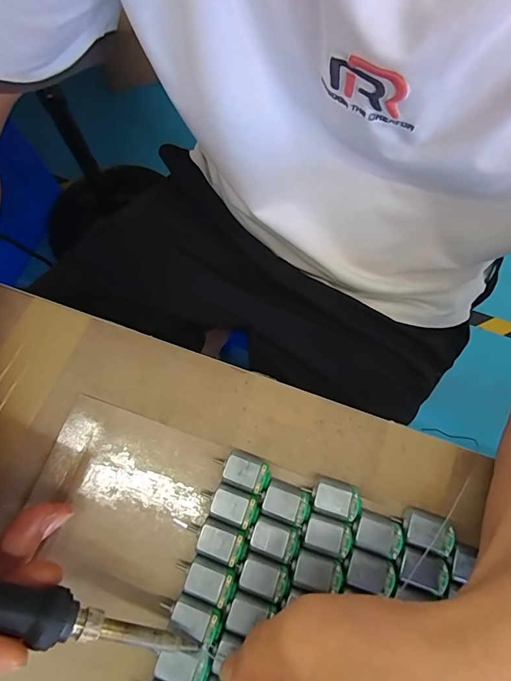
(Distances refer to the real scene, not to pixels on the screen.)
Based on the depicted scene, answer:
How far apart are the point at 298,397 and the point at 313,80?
199 millimetres

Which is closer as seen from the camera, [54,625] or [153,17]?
[54,625]

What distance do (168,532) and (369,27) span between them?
0.282 meters

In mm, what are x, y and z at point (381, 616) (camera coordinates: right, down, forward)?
(47, 102, 147)

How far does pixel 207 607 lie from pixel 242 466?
7.2 cm

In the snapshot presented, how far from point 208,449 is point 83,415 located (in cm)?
8.2

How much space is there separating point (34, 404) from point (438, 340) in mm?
390

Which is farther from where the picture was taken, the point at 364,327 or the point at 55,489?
the point at 364,327

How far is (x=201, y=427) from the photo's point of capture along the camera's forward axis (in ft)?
0.812

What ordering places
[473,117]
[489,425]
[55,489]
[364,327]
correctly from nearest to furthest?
1. [473,117]
2. [55,489]
3. [364,327]
4. [489,425]

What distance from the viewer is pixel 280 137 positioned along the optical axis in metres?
0.273

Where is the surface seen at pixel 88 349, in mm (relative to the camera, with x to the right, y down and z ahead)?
(-113, 6, 261)

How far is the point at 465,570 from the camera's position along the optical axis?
21.4cm

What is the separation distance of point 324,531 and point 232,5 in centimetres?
28.9

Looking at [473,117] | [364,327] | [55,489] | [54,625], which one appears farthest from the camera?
[364,327]

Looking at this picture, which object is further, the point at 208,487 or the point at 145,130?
the point at 145,130

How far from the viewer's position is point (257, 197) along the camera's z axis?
12.05 inches

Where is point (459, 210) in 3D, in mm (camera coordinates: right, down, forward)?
(153, -98, 292)

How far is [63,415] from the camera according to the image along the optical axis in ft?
0.810

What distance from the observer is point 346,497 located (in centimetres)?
22.4

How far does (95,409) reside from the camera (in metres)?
0.248

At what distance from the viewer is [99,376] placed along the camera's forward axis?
25.6cm

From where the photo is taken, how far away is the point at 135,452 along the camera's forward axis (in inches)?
9.48
